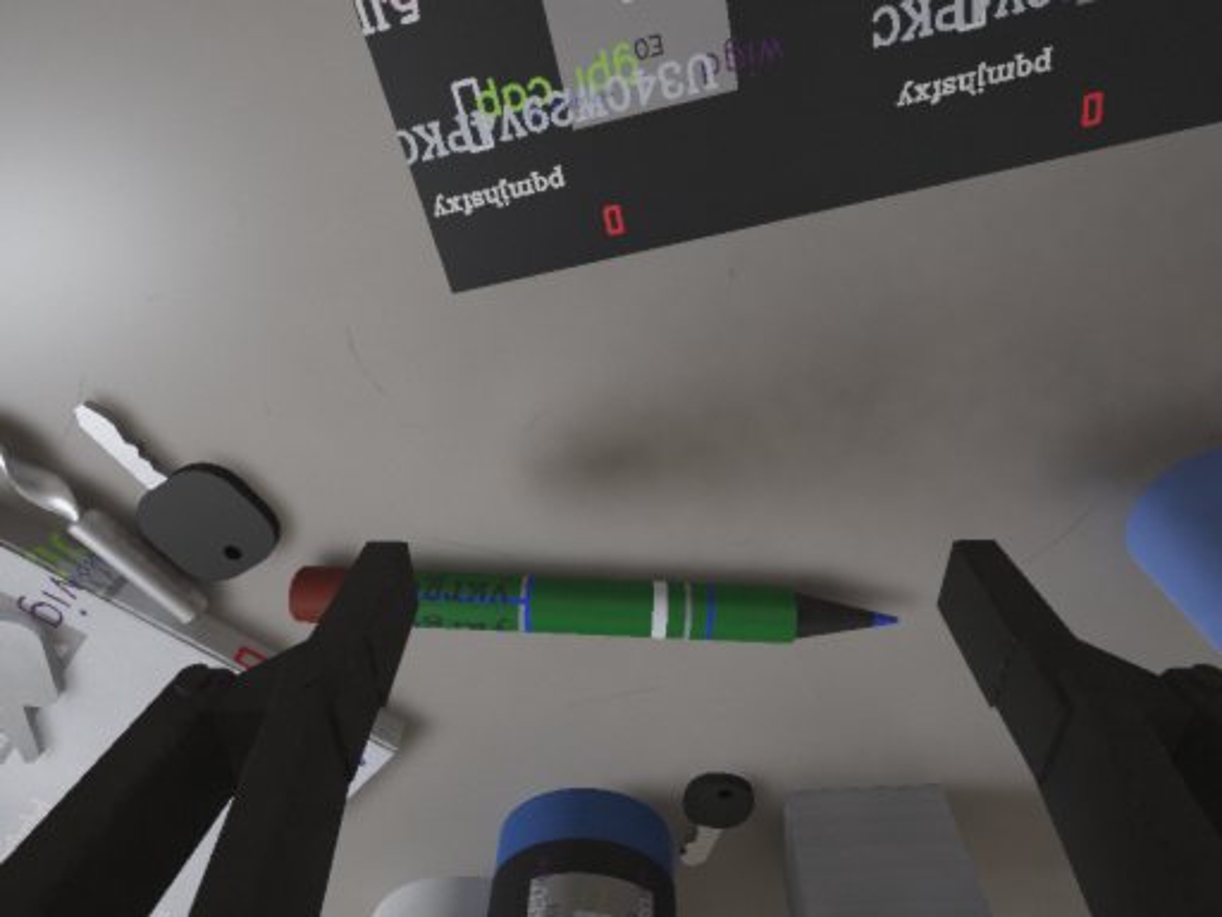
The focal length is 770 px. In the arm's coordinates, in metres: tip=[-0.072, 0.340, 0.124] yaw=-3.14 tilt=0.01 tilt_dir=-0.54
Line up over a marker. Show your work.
Marker: pixel (602, 607)
Going straight down, the gripper lands at: (670, 490)
Error right in the picture ≈ -0.015 m
Error up in the picture ≈ -0.023 m
Picture right, in the arm's axes = (cos(yaw), sin(yaw)) = (cos(-3.14), sin(-3.14)) = (-1.000, -0.002)
Picture up, in the arm's axes = (-sin(yaw), cos(yaw)) = (0.002, -1.000)
Move = error right * picture right + error up * picture up = -0.015 * (-1.000, -0.002) + (-0.023) * (0.002, -1.000) = (0.015, 0.023) m
Goal = tip + move = (-0.072, 0.340) + (0.015, 0.023) = (-0.057, 0.363) m
Length of the move = sqrt(0.015^2 + 0.023^2) = 0.027 m
Lined up before the move (within 0.02 m)? 0.027 >= 0.02, so no
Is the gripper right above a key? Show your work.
Key: pixel (714, 810)
Going straight down, the gripper lands at: (670, 490)
Error right in the picture ≈ 0.015 m
Error up in the picture ≈ -0.101 m
Picture right, in the arm's axes = (cos(yaw), sin(yaw)) = (cos(-3.14), sin(-3.14)) = (-1.000, -0.002)
Picture up, in the arm's axes = (-sin(yaw), cos(yaw)) = (0.002, -1.000)
Move = error right * picture right + error up * picture up = 0.015 * (-1.000, -0.002) + (-0.101) * (0.002, -1.000) = (-0.015, 0.101) m
Goal = tip + move = (-0.072, 0.340) + (-0.015, 0.101) = (-0.087, 0.441) m
Length of the move = sqrt((-0.015)^2 + 0.101^2) = 0.102 m
Lined up (within 0.02 m)? 0.102 >= 0.02, so no
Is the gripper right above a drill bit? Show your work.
Drill bit: pixel (106, 536)
Going straight down, the gripper lands at: (670, 490)
Error right in the picture ≈ -0.121 m
Error up in the picture ≈ -0.008 m
Picture right, in the arm's axes = (cos(yaw), sin(yaw)) = (cos(-3.14), sin(-3.14)) = (-1.000, -0.002)
Picture up, in the arm's axes = (-sin(yaw), cos(yaw)) = (0.002, -1.000)
Move = error right * picture right + error up * picture up = -0.121 * (-1.000, -0.002) + (-0.008) * (0.002, -1.000) = (0.121, 0.008) m
Goal = tip + move = (-0.072, 0.340) + (0.121, 0.008) = (0.049, 0.348) m
Length of the move = sqrt(0.121^2 + 0.008^2) = 0.121 m
Lined up (within 0.02 m)? 0.121 >= 0.02, so no
